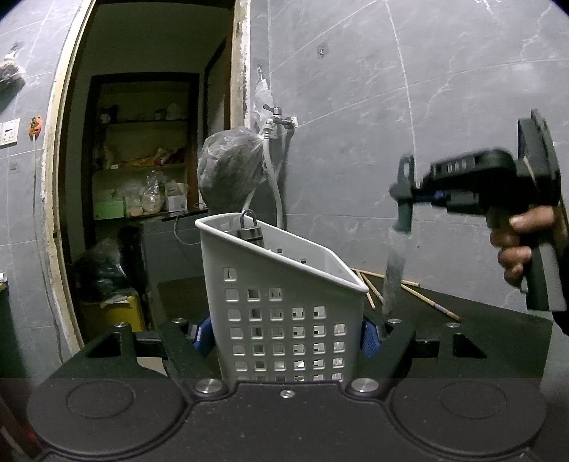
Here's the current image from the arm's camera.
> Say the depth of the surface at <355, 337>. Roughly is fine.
11 centimeters, roughly.
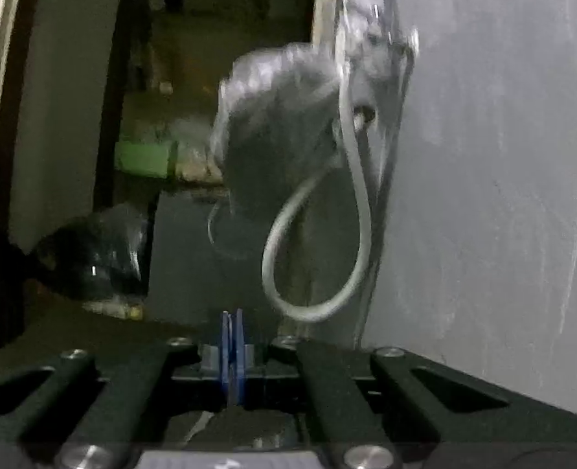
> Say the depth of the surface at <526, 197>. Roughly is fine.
37 centimeters, roughly.
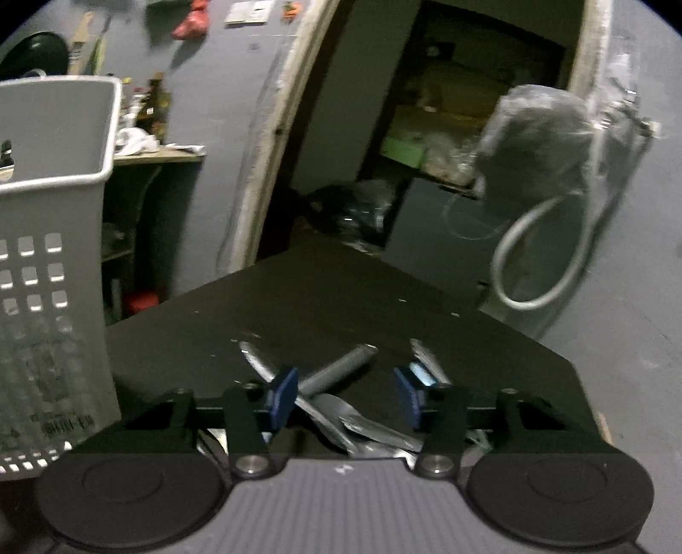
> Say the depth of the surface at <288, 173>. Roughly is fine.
94 centimeters, roughly.
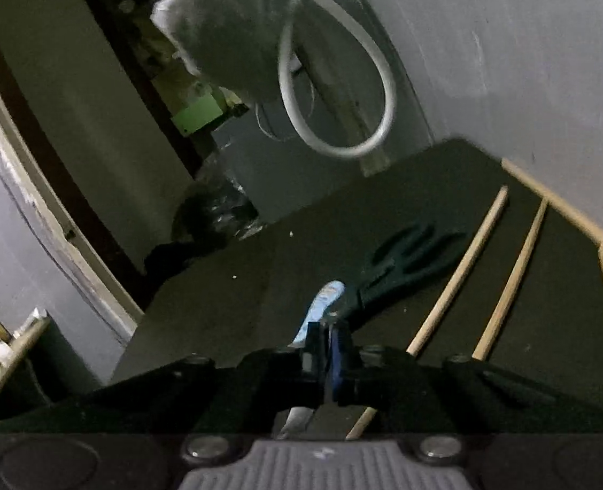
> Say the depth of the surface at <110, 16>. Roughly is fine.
167 centimeters, roughly.
